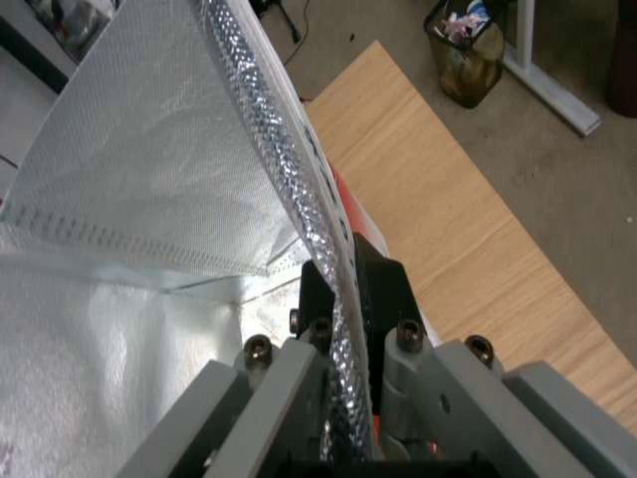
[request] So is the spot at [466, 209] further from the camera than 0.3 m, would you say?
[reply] yep
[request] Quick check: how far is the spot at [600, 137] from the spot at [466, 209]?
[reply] 0.980 m
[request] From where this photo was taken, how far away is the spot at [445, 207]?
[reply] 0.411 m
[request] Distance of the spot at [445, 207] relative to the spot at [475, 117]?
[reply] 1.036 m
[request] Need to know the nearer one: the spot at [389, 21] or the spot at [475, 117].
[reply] the spot at [475, 117]
